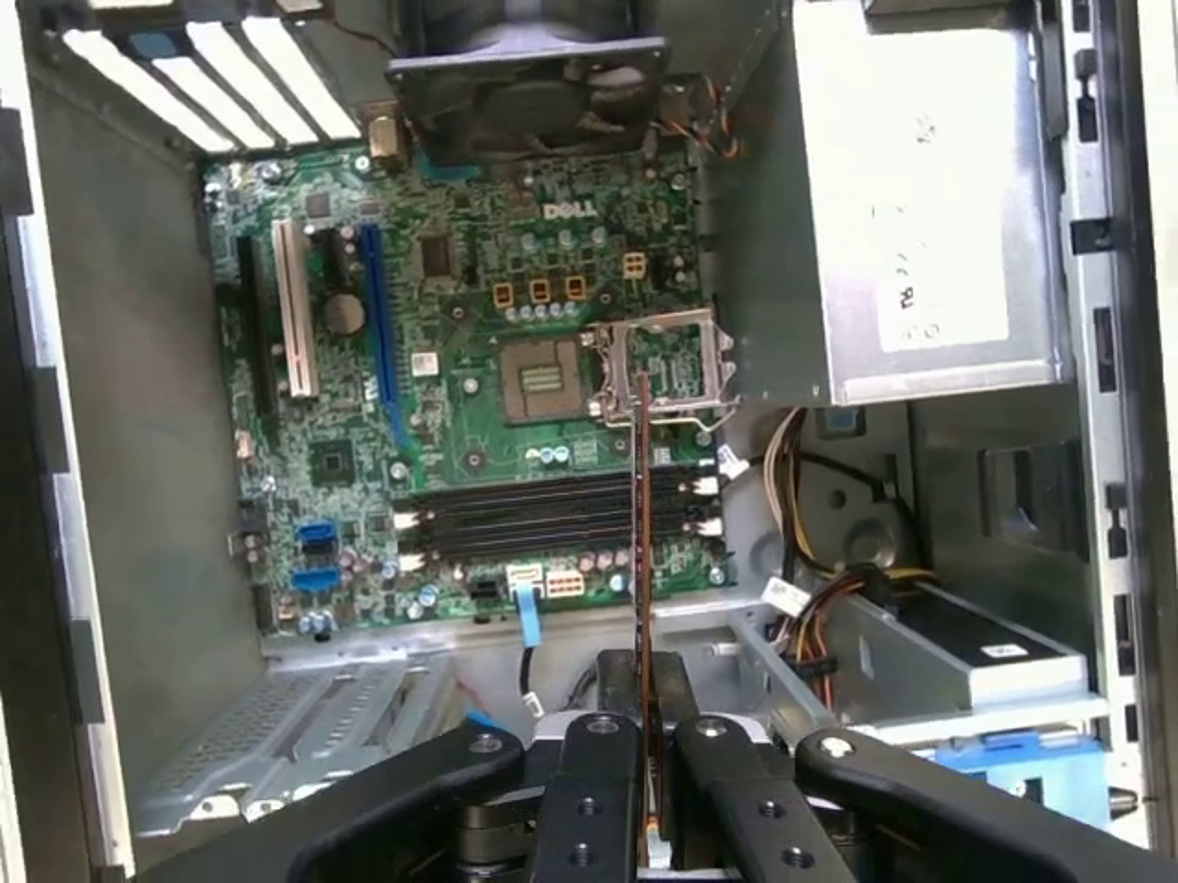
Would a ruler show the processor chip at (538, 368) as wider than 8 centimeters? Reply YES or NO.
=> NO
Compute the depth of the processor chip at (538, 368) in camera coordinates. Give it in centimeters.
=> 37 centimeters
